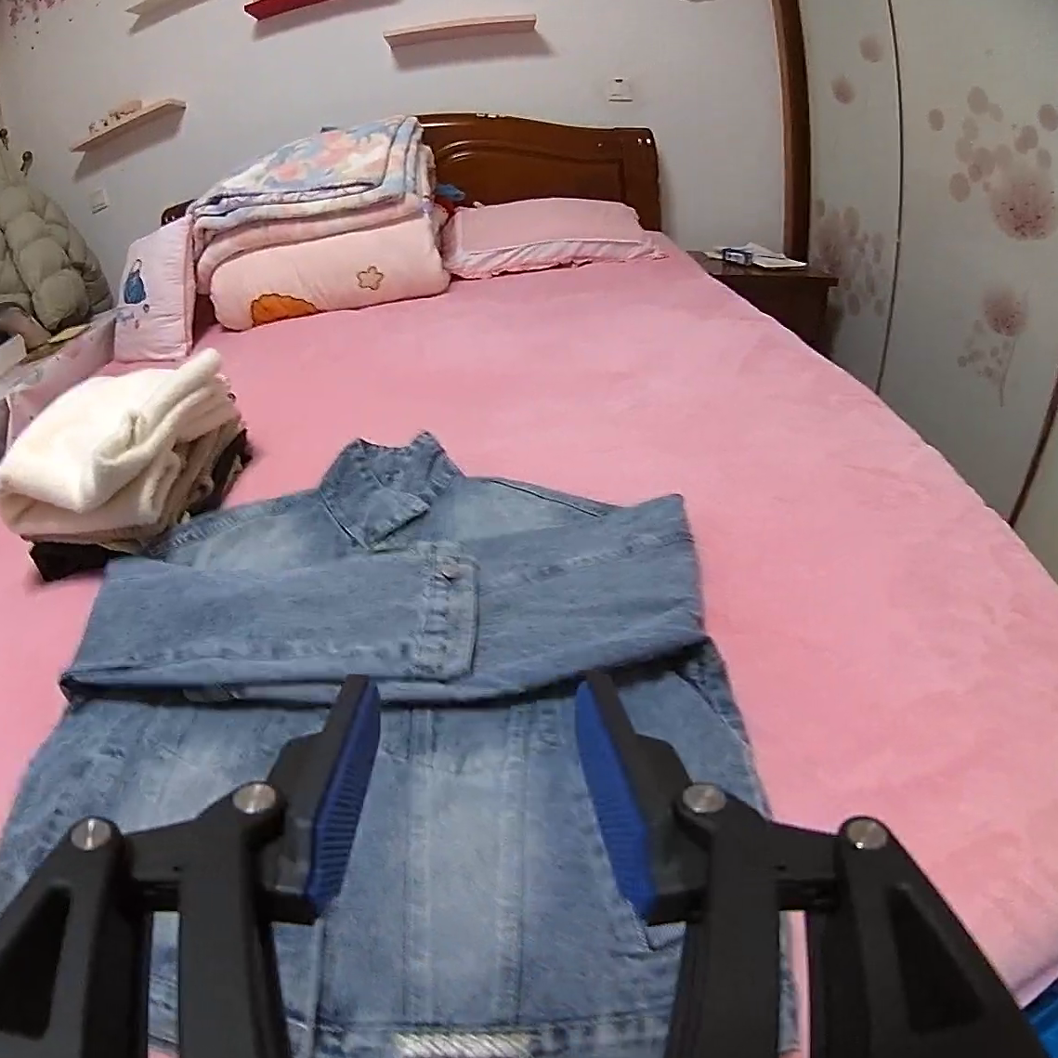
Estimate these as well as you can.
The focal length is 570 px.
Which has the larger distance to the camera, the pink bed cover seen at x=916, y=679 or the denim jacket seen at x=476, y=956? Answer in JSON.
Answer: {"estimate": "pink bed cover"}
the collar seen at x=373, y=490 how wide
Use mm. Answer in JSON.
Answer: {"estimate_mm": 144}
